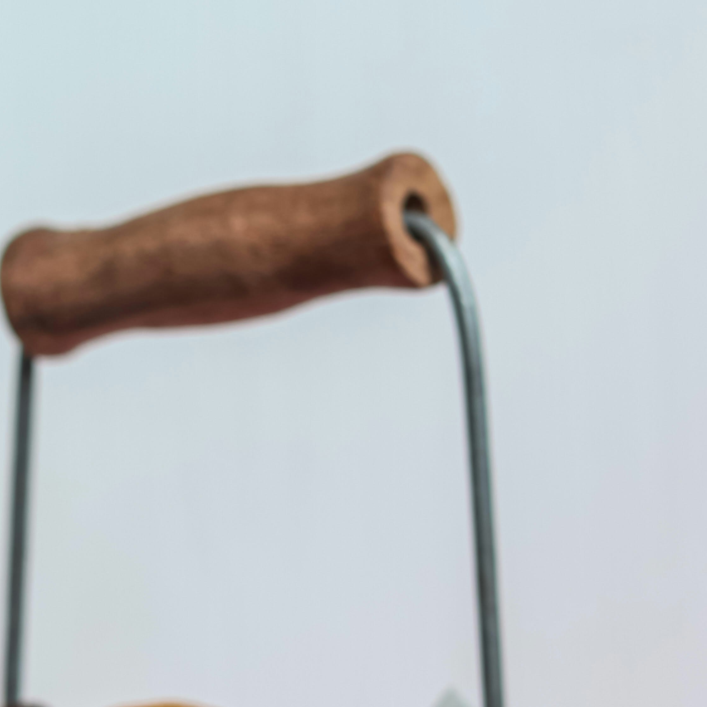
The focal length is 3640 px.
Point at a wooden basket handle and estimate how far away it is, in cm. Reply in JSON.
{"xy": [223, 256], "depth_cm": 70.7}
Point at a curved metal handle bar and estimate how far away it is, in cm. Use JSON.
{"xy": [479, 507], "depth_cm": 69.0}
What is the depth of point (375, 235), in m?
0.683
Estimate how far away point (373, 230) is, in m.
0.683
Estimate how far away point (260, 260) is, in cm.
70.4
